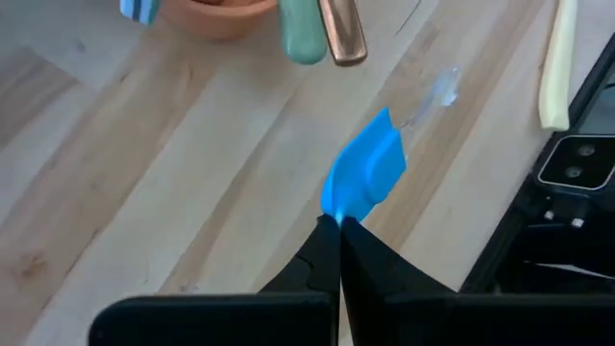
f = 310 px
**Quick one: depth of the spot at (x=578, y=104)? In m, please. A rough figure will do.**
Approximately 0.25 m.

**Is the spot at (x=406, y=250) or the spot at (x=194, y=253) the nearer one?**
The spot at (x=194, y=253).

**Please estimate how far the spot at (x=578, y=104) lies from the spot at (x=53, y=80). In m, please. A rough figure will do.**
Approximately 0.36 m.

**Give me the depth of the spot at (x=118, y=92). In m, please. A rough figure will do.**
Approximately 0.17 m.

**Work out which of the spot at (x=53, y=80) and the spot at (x=512, y=235) is closer to the camera.**
The spot at (x=53, y=80).

**How long would a straight line from the spot at (x=118, y=92) to the spot at (x=406, y=250) be? In m, please. A rough figure will do.**
Approximately 0.21 m.

**Distance of the spot at (x=512, y=235) relative to the spot at (x=173, y=220)? In m, please. A rough figure will do.**
Approximately 0.25 m.

